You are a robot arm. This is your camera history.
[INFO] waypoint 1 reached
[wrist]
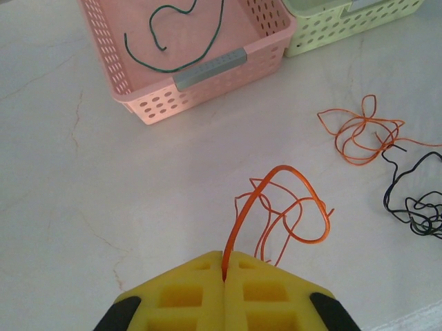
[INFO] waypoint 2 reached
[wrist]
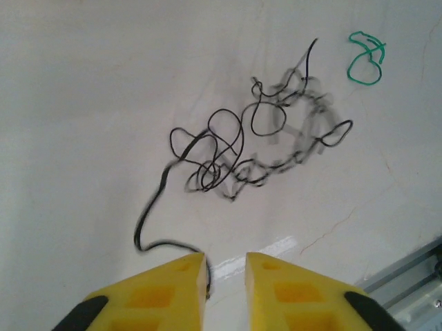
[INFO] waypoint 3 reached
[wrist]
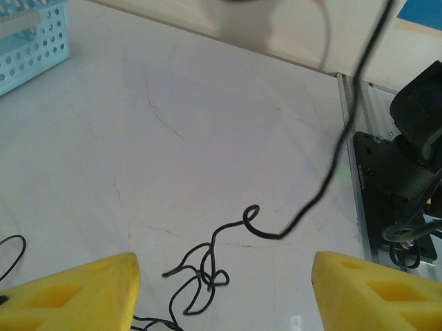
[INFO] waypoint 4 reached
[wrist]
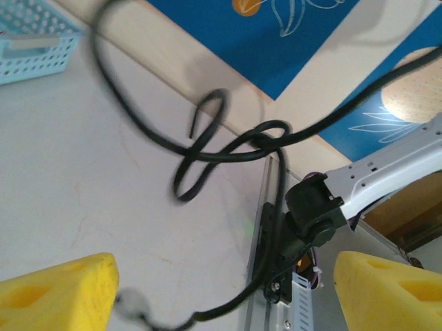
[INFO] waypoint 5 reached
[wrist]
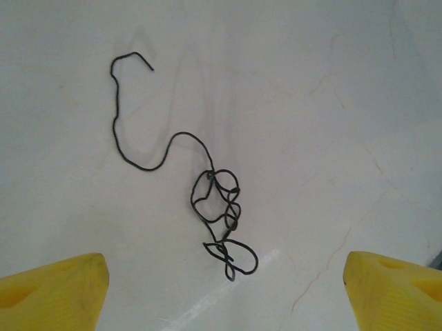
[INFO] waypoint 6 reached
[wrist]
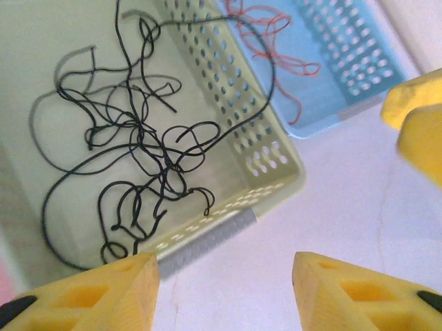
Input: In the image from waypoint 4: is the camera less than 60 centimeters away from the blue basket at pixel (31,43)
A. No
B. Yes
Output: B. Yes
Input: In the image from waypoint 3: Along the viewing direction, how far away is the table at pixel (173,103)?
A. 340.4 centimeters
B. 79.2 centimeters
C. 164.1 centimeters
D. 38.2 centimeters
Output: D. 38.2 centimeters
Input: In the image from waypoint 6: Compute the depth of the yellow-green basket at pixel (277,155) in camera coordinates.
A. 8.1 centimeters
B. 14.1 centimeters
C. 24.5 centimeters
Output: C. 24.5 centimeters
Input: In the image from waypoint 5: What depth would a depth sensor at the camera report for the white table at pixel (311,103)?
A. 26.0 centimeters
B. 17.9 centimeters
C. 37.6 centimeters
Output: A. 26.0 centimeters
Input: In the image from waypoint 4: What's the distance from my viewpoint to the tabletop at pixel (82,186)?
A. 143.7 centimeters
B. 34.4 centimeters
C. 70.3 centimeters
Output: B. 34.4 centimeters
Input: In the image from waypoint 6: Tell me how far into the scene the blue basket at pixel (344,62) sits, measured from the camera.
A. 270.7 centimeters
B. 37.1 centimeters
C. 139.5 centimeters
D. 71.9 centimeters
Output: B. 37.1 centimeters
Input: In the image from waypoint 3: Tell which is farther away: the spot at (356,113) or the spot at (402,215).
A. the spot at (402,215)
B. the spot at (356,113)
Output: B. the spot at (356,113)
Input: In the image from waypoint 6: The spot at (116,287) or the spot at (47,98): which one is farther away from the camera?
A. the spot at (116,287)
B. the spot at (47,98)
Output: B. the spot at (47,98)
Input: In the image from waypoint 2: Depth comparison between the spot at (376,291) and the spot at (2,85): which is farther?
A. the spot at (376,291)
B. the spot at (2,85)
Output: A. the spot at (376,291)
